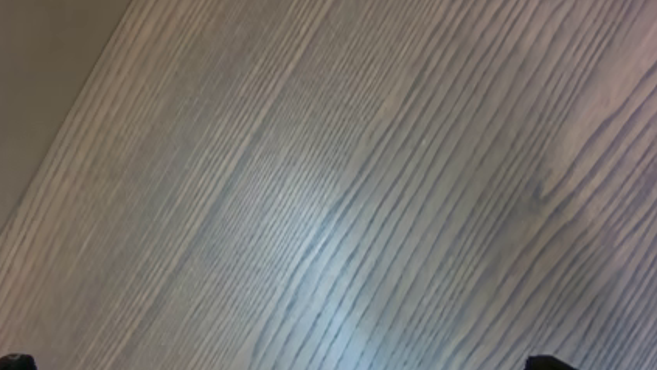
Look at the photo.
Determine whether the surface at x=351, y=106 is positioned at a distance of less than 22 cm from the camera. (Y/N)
N
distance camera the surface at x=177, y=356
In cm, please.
39.2 cm
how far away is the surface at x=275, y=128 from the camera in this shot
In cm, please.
40.4 cm
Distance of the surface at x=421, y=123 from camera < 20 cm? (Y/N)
N
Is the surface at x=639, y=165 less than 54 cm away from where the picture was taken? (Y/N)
Y
